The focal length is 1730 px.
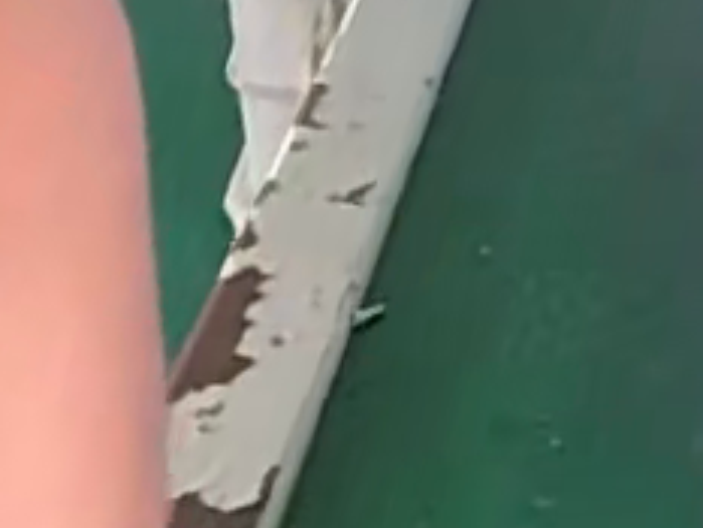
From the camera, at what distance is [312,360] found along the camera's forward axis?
445 millimetres

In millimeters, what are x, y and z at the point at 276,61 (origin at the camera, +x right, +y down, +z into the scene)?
(-52, -139, 1191)

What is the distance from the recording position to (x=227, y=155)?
1.285m

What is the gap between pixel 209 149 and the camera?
50.40 inches

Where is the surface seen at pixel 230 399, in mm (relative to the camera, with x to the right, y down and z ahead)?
(-30, 34, 429)

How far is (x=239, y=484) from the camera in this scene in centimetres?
40.6

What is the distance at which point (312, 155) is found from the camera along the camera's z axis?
1.736 feet

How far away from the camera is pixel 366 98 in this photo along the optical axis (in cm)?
56.0

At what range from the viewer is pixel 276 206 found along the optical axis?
50.7cm

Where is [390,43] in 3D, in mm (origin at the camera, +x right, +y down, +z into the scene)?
(13, -74, 585)

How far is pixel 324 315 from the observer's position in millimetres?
463

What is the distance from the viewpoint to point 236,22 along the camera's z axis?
1.156m
